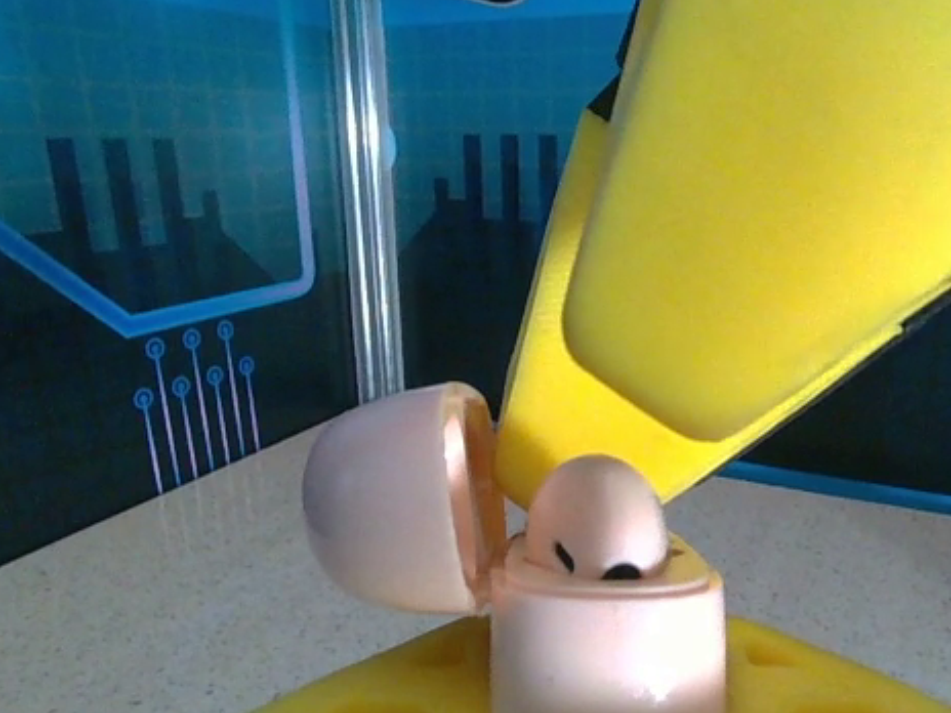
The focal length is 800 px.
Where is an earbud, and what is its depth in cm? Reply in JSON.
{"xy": [597, 527], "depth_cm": 6.6}
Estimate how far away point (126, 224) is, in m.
0.633
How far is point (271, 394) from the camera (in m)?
0.792
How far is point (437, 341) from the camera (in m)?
0.894
